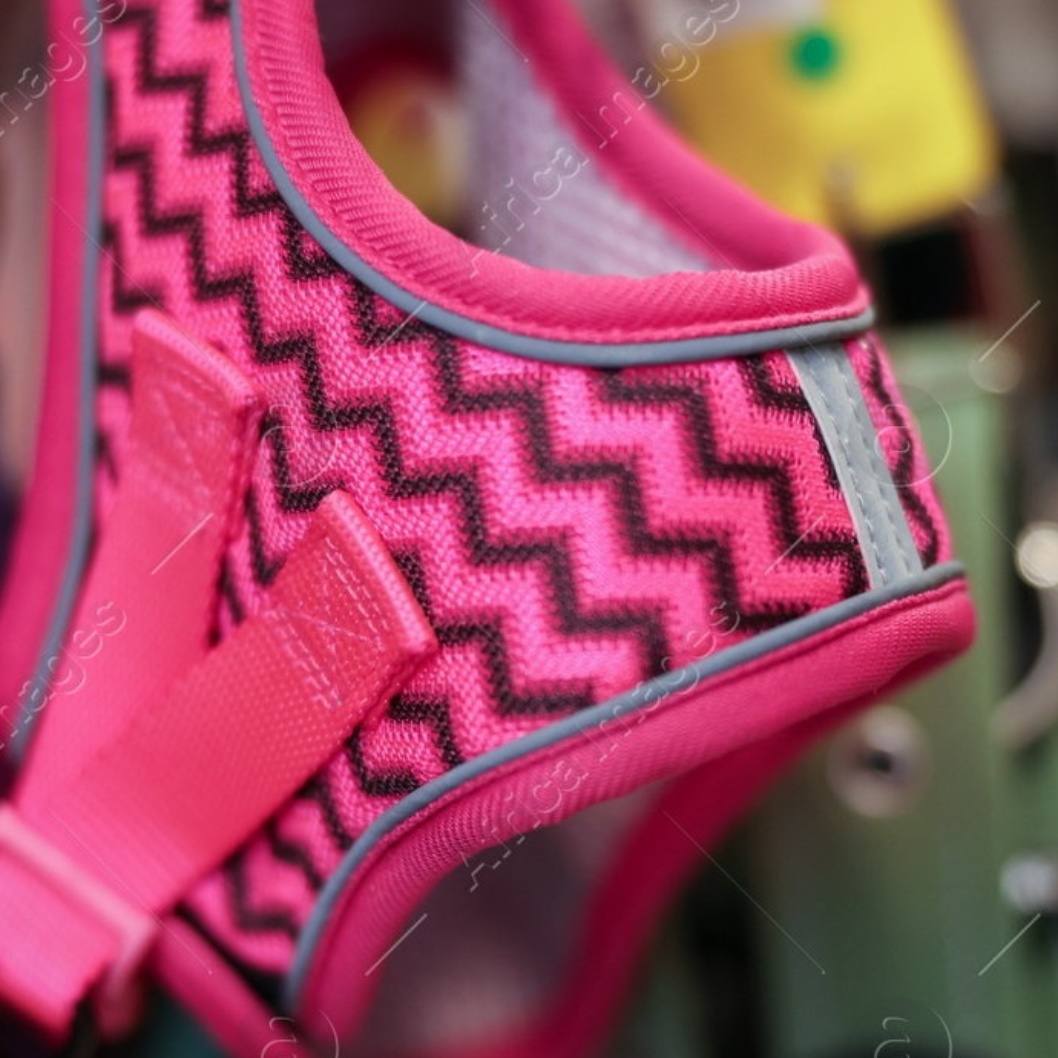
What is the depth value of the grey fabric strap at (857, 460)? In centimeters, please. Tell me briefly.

From the viewpoint of this photo, the grey fabric strap at (857, 460) is 23.1 cm away.

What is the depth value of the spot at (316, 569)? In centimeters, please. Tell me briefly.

From the viewpoint of this photo, the spot at (316, 569) is 23.3 cm away.

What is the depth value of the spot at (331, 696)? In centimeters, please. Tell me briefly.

From the viewpoint of this photo, the spot at (331, 696) is 23.5 cm away.

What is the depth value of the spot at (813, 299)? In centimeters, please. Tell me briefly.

From the viewpoint of this photo, the spot at (813, 299) is 23.0 cm away.

